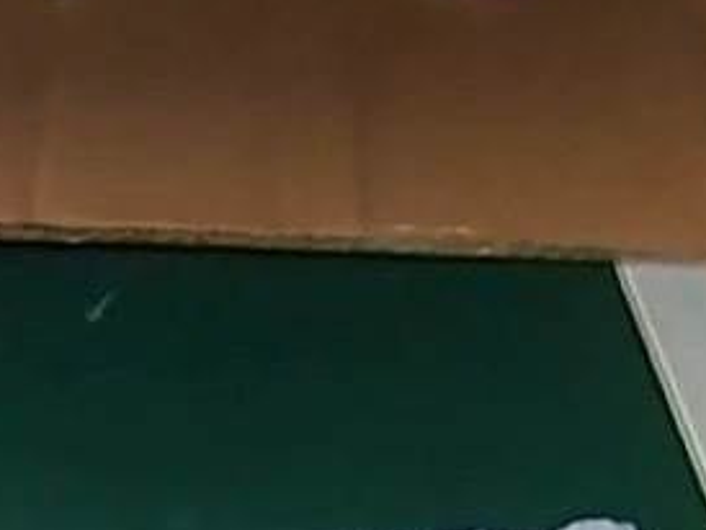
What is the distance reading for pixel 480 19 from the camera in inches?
17.55

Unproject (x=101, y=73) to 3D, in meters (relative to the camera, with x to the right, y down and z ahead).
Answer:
(-0.073, -0.055, 0.427)

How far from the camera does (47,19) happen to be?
0.420m

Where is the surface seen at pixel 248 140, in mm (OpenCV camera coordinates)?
(-31, -37, 441)

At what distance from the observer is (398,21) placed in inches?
17.49

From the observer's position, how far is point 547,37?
1.466 ft

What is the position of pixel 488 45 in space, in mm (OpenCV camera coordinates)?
(40, -66, 448)

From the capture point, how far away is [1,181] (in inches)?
16.59

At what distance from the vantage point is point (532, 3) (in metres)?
0.444

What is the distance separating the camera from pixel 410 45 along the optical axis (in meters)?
0.447

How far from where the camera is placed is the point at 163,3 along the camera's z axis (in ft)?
1.416

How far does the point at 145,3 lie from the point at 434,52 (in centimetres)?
8.7

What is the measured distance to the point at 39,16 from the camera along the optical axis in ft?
1.376
